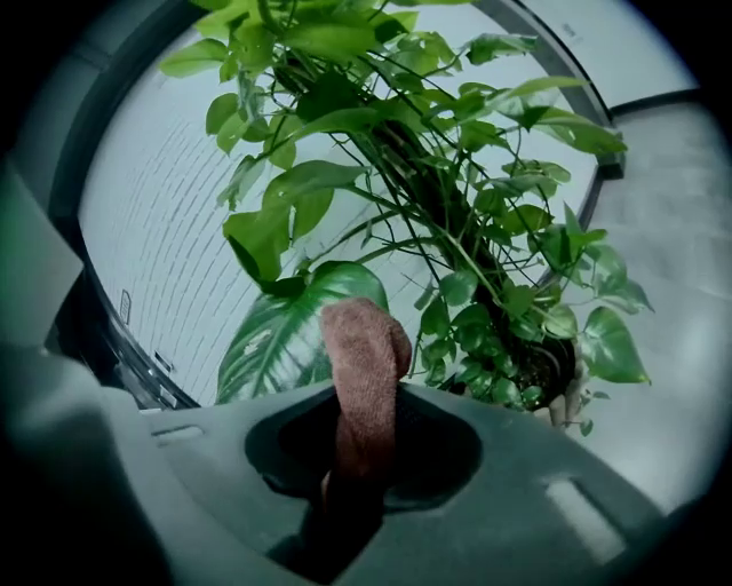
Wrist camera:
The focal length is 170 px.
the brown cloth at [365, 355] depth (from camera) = 8.7 centimetres
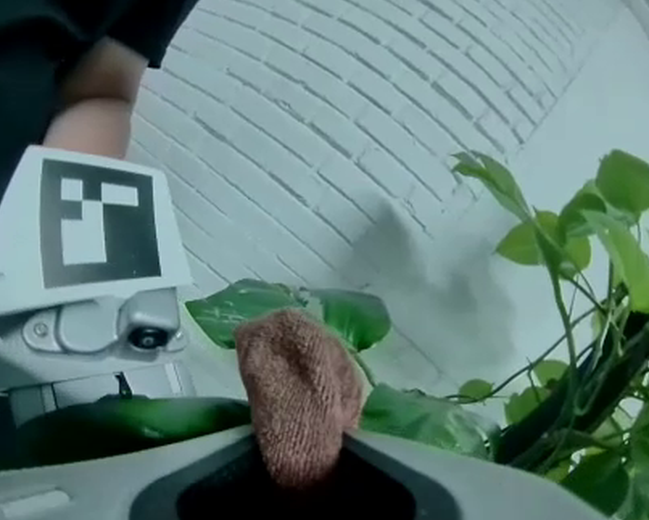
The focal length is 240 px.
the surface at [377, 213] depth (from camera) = 49.8 centimetres
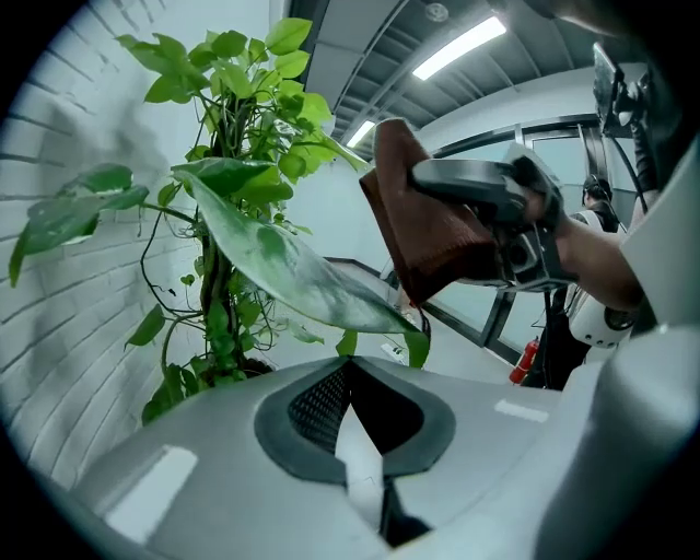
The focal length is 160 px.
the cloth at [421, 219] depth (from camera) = 10.7 centimetres
